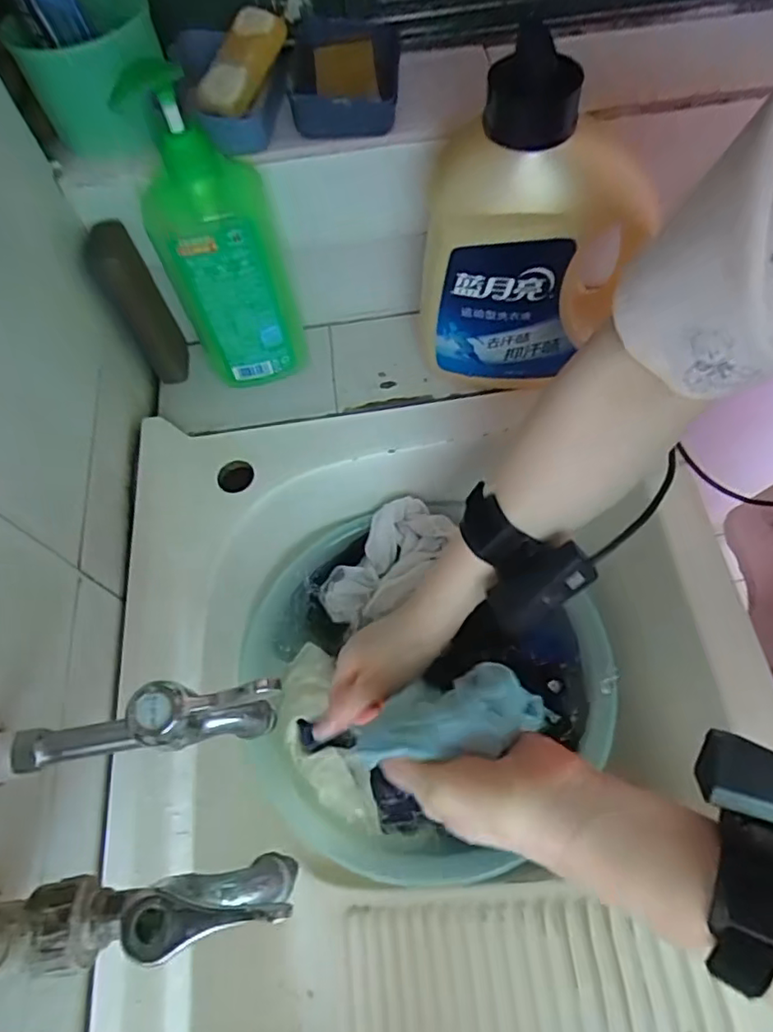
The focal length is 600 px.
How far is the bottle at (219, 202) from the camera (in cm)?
49.2
